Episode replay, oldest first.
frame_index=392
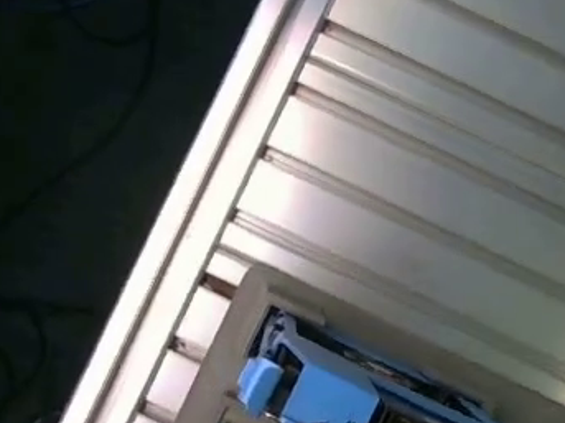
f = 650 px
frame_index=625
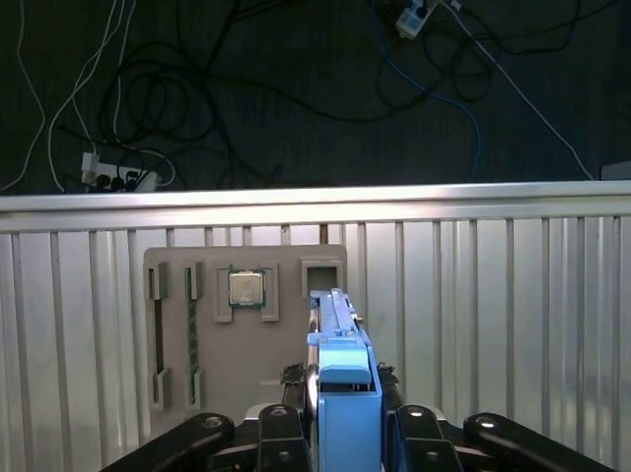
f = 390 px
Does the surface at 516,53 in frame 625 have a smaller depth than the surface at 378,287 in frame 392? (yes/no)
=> no
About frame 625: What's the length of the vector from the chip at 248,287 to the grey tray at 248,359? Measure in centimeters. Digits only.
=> 7.8
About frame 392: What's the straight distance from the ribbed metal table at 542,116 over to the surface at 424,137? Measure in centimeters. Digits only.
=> 6.8
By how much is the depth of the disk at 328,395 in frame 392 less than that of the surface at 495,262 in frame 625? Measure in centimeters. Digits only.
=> 20.9
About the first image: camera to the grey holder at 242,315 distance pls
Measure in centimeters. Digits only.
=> 35.6
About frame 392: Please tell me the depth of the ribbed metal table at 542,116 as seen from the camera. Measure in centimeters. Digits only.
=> 36.9
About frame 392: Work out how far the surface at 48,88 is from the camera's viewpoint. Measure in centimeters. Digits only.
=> 119.2
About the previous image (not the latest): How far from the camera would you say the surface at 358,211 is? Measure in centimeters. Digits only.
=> 36.7
